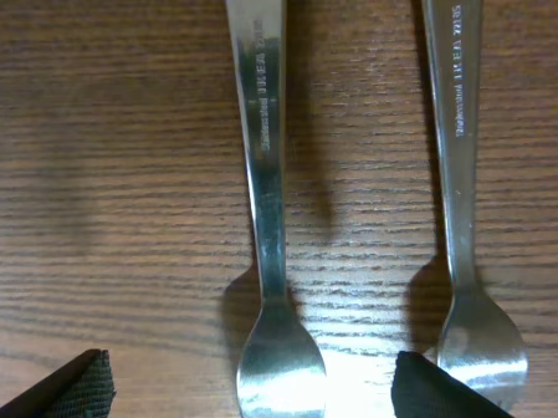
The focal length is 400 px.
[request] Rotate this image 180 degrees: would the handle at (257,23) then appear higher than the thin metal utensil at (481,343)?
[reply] no
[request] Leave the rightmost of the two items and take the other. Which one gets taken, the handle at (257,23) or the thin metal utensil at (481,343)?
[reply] the handle
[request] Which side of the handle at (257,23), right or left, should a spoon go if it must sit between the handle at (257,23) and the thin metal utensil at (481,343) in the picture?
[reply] right
